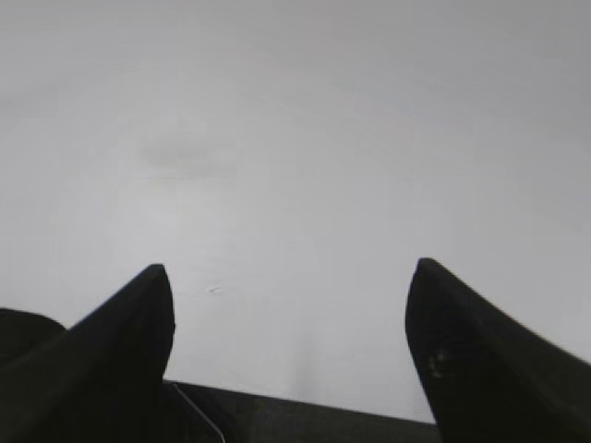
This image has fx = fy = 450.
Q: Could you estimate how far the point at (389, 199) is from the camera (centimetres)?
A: about 29.9 cm
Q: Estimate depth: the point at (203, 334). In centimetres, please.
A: about 26.7 cm
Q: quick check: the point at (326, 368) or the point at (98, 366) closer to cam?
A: the point at (98, 366)
